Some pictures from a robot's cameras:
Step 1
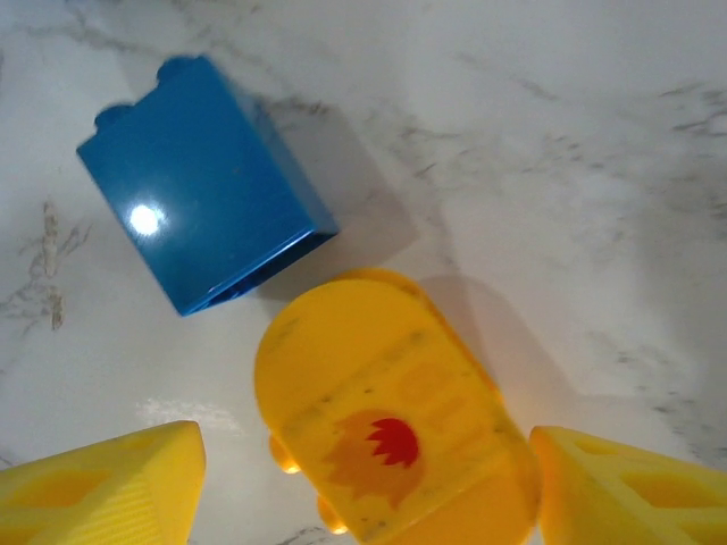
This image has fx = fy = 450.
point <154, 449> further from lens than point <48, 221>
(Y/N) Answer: N
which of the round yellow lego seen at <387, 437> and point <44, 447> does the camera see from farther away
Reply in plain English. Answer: Checking the round yellow lego seen at <387, 437> against point <44, 447>, the farther from the camera turns out to be point <44, 447>.
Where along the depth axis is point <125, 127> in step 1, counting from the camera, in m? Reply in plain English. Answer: The estimated depth of point <125, 127> in step 1 from the camera is 0.082 metres.
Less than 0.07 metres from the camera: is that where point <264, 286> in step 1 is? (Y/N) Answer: N
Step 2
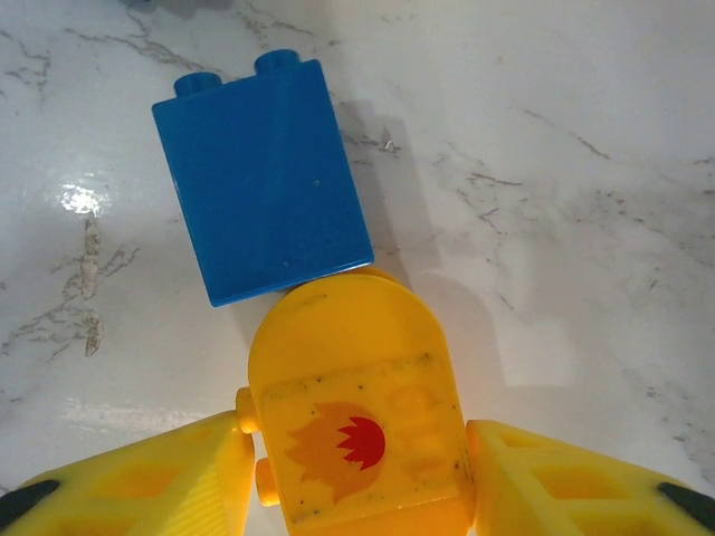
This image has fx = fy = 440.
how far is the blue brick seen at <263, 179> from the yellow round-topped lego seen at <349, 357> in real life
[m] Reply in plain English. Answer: The vector from the yellow round-topped lego seen at <349, 357> to the blue brick seen at <263, 179> has a length of 0.036 metres.
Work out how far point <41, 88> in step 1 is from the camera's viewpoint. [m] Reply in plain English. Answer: From the lens, point <41, 88> in step 1 is about 0.116 metres away.
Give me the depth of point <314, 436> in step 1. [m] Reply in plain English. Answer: From the lens, point <314, 436> in step 1 is about 0.084 metres away.
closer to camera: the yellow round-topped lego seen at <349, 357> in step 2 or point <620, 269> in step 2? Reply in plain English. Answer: Checking the yellow round-topped lego seen at <349, 357> in step 2 against point <620, 269> in step 2, the one with less depth is the yellow round-topped lego seen at <349, 357> in step 2.
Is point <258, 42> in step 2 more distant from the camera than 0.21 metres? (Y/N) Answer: N
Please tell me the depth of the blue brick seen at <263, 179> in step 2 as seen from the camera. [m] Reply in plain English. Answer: The z-distance from the camera to the blue brick seen at <263, 179> in step 2 is 0.078 metres.
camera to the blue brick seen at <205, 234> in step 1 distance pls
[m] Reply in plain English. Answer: The distance from the camera to the blue brick seen at <205, 234> in step 1 is 0.082 metres.
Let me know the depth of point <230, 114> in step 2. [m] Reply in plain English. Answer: From where the picture was taken, point <230, 114> in step 2 is about 0.077 metres away.
